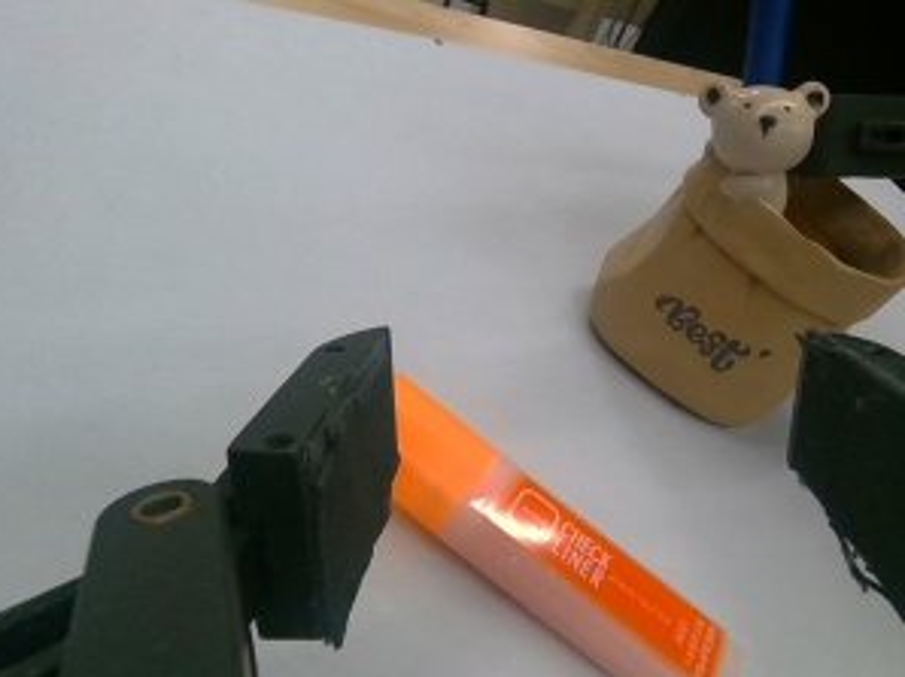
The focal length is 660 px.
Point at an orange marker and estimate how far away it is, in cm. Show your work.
Position in the image: (639, 629)
Edge pixels: (519, 599), (581, 520)
Apparent span = √((581 − 519)² + (599 − 520)²) = 100 px
True span ≈ 2.4 cm
Depth = focal length × true span ÷ apparent span = 660 × 2.4 ÷ 100 = 15.8 cm
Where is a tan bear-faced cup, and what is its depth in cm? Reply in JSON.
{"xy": [763, 259], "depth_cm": 19.5}
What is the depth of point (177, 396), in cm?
16.2
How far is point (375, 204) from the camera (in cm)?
24.6
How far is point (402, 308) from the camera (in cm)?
21.5
